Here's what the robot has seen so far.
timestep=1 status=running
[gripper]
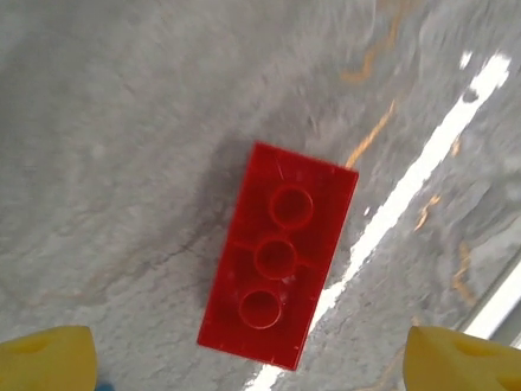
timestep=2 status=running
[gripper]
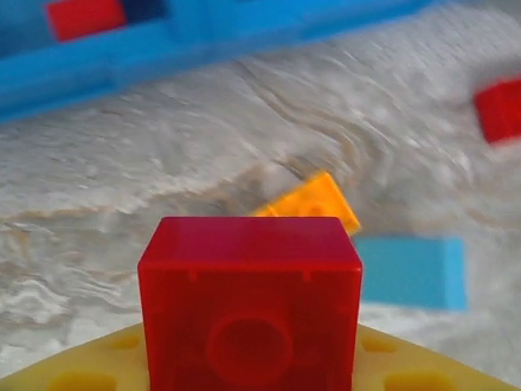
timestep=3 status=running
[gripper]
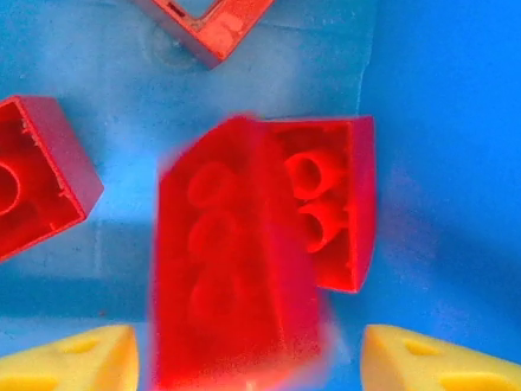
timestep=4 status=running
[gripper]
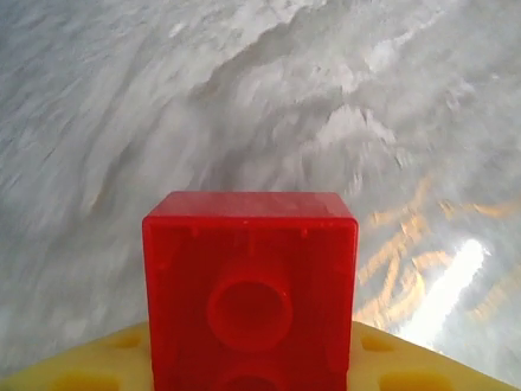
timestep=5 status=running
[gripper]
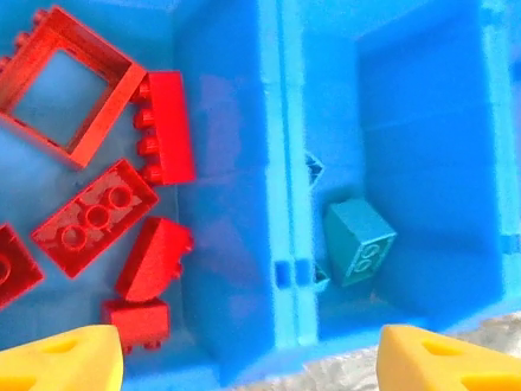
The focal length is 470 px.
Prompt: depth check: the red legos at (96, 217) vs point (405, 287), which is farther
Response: point (405, 287)

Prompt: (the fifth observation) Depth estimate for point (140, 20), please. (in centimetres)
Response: 27.9

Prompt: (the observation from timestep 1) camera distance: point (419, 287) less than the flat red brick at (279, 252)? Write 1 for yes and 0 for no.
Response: 0

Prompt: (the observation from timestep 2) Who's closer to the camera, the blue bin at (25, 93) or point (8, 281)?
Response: blue bin at (25, 93)

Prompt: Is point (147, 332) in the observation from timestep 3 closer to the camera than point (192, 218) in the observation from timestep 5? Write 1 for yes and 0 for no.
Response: 1

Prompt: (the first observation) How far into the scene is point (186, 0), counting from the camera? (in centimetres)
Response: 14.8

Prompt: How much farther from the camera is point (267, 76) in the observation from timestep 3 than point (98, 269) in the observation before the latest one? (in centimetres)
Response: 2.9

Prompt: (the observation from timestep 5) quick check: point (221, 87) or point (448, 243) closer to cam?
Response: point (221, 87)

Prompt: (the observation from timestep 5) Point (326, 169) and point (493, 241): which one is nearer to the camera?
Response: point (493, 241)

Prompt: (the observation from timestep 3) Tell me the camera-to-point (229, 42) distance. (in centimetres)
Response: 11.8

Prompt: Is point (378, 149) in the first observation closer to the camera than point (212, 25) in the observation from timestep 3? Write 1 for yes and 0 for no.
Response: 0

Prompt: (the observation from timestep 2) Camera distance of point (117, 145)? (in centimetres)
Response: 23.6

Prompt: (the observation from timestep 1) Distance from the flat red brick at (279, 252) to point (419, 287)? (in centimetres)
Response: 5.7

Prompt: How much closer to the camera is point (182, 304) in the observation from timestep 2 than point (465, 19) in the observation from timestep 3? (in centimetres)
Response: 5.5

